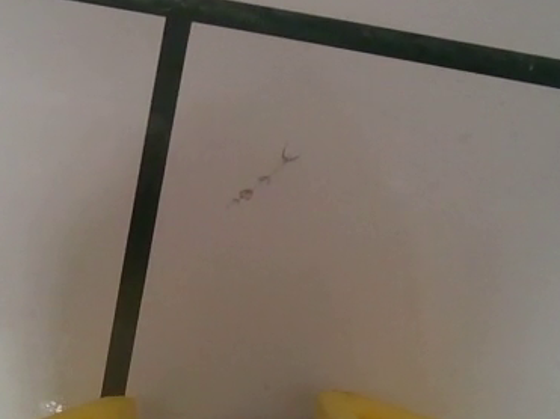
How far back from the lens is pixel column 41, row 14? approximately 8.7 cm
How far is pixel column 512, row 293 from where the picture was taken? approximately 9.3 cm
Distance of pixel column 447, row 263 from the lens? approximately 9.2 cm
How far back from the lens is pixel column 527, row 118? approximately 9.0 cm
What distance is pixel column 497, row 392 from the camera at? approximately 9.5 cm
